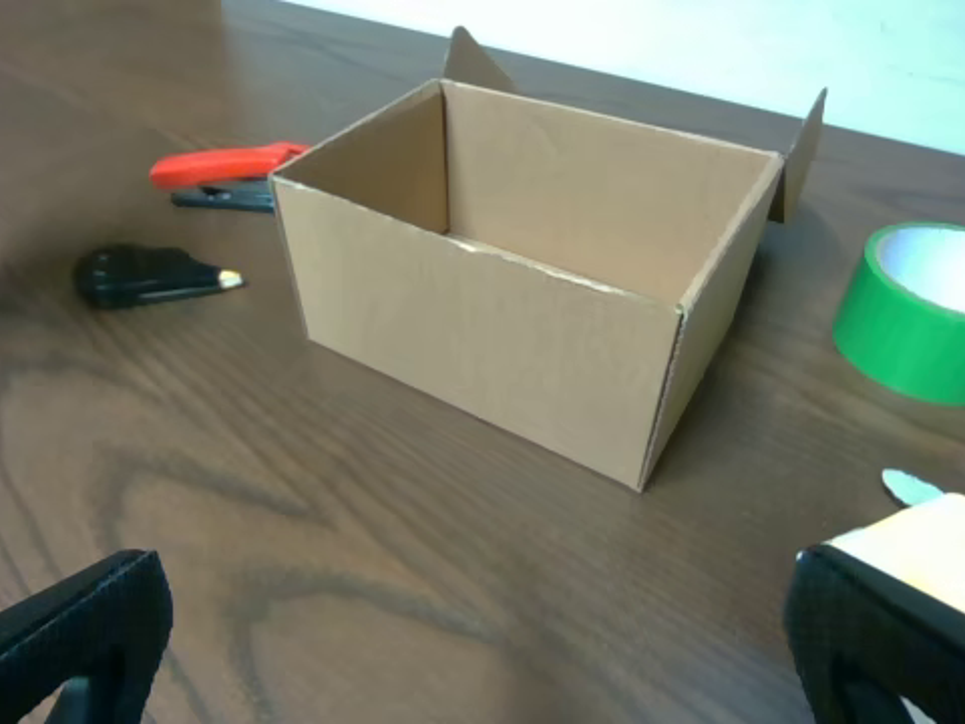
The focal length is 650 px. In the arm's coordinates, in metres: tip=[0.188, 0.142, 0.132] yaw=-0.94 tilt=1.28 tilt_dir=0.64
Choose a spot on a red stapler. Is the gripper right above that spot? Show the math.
Red stapler: pixel (212, 179)
Where the gripper would land: below the picture
Gap right in the picture ≈ -0.183 m
Gap up in the picture ≈ 0.364 m
Picture right, in the arm's axes = (cos(yaw), sin(yaw)) = (cos(-0.94), sin(-0.94)) = (0.590, -0.808)
Picture up, in the arm's axes = (-sin(yaw), cos(yaw)) = (0.808, 0.590)
Move = gap right × picture right + gap up × picture up = -0.183 × (0.590, -0.808) + 0.364 × (0.808, 0.590) = (0.186, 0.363) m
Target = tip + move = (0.188, 0.142) + (0.186, 0.363) = (0.374, 0.505) m
Distance to move = √(0.186² + 0.363²) = 0.408 m
Lined up (within 0.02 m)? 0.408 ≥ 0.02, so no
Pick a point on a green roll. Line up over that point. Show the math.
Green roll: pixel (953, 330)
Where the gripper would land: below the picture
Gap right in the picture ≈ 0.209 m
Gap up in the picture ≈ 0.177 m
Picture right, in the arm's axes = (cos(yaw), sin(yaw)) = (cos(-0.94), sin(-0.94)) = (0.590, -0.808)
Picture up, in the arm's axes = (-sin(yaw), cos(yaw)) = (0.808, 0.590)
Move = gap right × picture right + gap up × picture up = 0.209 × (0.590, -0.808) + 0.177 × (0.808, 0.590) = (0.266, -0.064) m
Target = tip + move = (0.188, 0.142) + (0.266, -0.064) = (0.454, 0.078) m
Distance to move = √(0.266² + (-0.064)²) = 0.274 m
Lined up already (within 0.02 m)? 0.274 ≥ 0.02, so no
